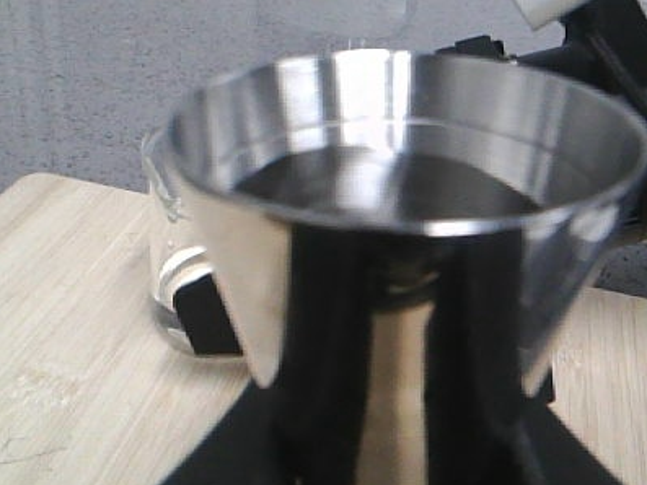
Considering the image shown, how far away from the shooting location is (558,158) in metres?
0.09

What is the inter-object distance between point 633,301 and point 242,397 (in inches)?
8.87

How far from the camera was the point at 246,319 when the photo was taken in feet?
0.24

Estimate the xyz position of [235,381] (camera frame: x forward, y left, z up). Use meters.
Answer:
(0.246, 0.026, -0.041)

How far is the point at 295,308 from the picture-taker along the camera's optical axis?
0.215 ft

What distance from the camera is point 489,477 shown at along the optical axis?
9.2cm

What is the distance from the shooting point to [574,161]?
8.4cm

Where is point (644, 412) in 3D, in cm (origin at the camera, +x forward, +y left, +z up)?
(24.5, -9.8, -5.2)

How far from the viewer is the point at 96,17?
52.0cm

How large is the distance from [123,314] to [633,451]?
0.16 m

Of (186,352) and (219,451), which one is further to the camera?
(186,352)

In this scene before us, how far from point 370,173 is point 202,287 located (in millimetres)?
136

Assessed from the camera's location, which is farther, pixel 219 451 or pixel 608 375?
pixel 608 375

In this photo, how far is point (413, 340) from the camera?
0.212ft

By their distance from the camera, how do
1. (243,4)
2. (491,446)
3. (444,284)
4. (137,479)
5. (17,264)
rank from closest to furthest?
(444,284)
(491,446)
(137,479)
(17,264)
(243,4)

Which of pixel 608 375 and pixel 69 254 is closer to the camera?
pixel 608 375

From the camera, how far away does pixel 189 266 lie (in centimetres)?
25.1

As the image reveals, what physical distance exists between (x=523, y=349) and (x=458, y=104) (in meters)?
0.04

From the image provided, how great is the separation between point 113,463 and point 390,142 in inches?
6.06

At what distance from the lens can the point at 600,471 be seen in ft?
0.27

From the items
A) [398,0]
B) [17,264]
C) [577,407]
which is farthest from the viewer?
[398,0]

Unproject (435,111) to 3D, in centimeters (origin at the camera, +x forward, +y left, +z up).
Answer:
(9.5, -1.4, 1.6)
